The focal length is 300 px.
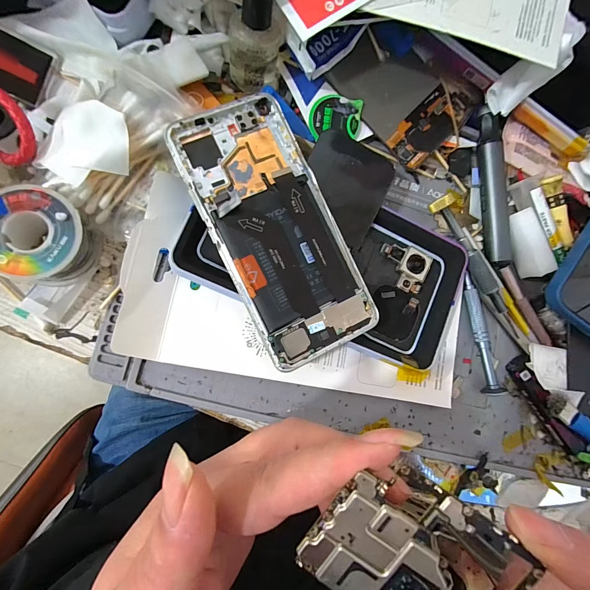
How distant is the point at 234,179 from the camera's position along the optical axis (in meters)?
0.191

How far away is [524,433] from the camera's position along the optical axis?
240 millimetres

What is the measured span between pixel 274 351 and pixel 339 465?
9.0 cm

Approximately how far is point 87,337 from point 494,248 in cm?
30.1

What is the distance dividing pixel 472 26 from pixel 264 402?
27.2 cm

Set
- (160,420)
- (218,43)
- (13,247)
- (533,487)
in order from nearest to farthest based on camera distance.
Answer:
(13,247)
(218,43)
(533,487)
(160,420)

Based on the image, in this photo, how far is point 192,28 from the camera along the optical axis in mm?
202

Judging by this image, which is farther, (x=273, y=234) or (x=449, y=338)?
(x=449, y=338)

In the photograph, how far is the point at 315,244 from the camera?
19.0 cm

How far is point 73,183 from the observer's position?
0.182 m

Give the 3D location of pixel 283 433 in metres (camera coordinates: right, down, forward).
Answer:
(-0.005, 0.064, 0.141)

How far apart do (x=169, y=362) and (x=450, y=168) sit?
0.258 meters

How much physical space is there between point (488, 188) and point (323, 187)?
0.453 ft

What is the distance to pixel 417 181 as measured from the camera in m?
0.246

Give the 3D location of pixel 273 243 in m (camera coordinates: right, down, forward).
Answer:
(-0.013, -0.032, 0.187)

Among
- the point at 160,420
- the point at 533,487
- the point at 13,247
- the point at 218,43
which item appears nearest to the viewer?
the point at 13,247

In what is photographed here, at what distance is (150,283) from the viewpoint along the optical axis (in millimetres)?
190

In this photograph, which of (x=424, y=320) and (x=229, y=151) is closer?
(x=229, y=151)

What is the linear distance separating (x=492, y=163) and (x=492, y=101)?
0.147 feet

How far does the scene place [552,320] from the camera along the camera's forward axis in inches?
9.43

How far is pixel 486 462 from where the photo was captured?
0.756 feet

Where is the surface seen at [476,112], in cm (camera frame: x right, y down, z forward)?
(14.5, -14.5, 24.2)
